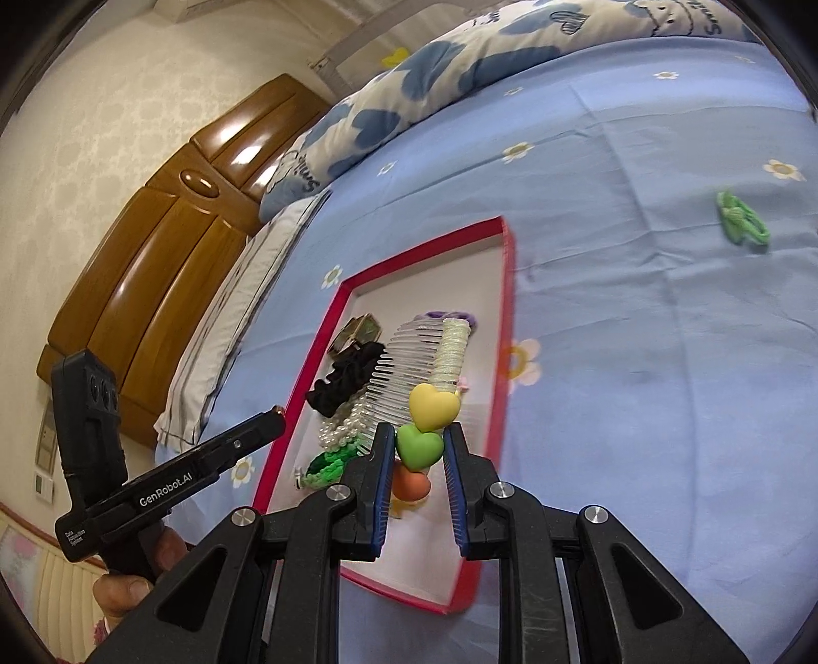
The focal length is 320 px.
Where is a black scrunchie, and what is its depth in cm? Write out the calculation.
Position in the image: (353, 367)
Endpoints: (317, 410), (376, 342)
Apparent size = √((376 − 317)² + (410 − 342)²) = 90 px
Actual size ≈ 7.8 cm
Distance from the camera = focal length × actual size / apparent size = 320 × 7.8 / 90 = 27.7 cm
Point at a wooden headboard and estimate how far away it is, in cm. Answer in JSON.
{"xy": [183, 252], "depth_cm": 82.2}
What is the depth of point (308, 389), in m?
0.31
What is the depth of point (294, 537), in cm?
6.0
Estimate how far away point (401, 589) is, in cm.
15.0
